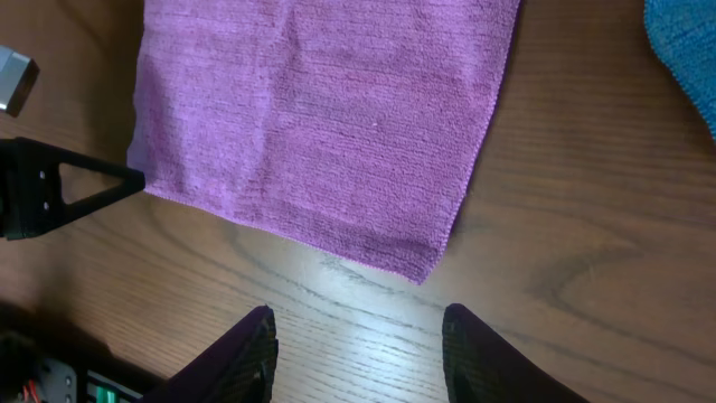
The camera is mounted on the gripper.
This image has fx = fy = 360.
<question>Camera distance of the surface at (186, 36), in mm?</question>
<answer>292</answer>
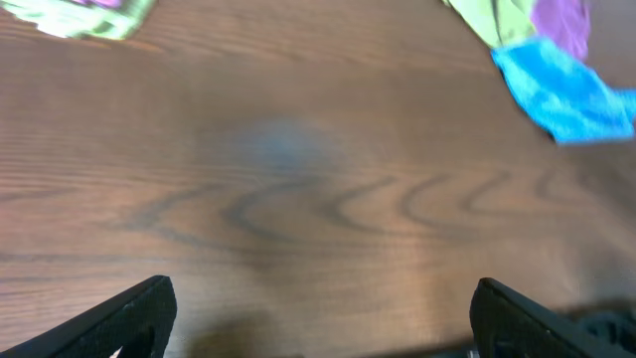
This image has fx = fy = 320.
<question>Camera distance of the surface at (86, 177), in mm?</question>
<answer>329</answer>
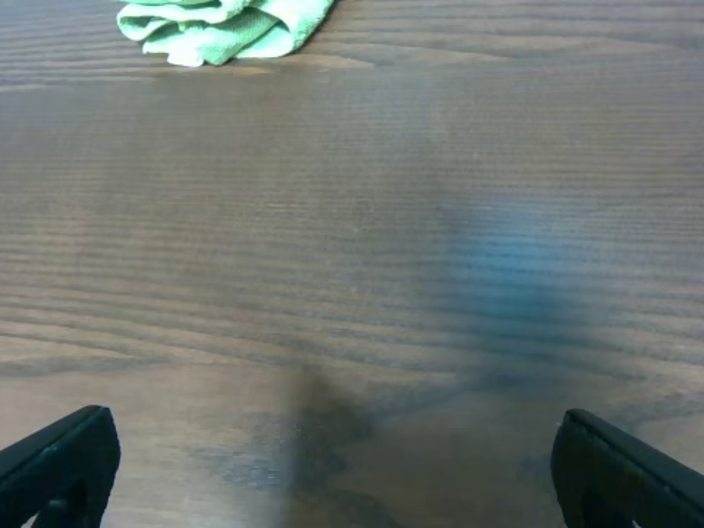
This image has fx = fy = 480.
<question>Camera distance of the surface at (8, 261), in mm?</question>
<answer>234</answer>
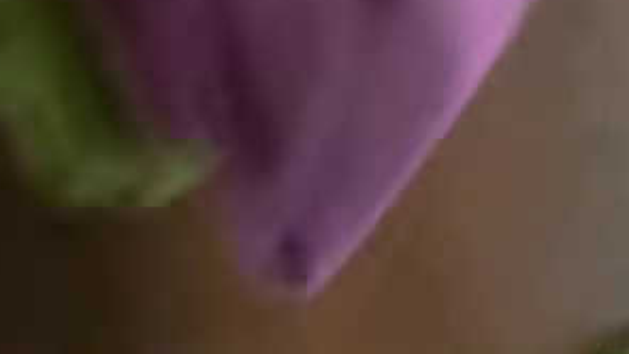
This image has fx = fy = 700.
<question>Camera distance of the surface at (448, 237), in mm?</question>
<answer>350</answer>
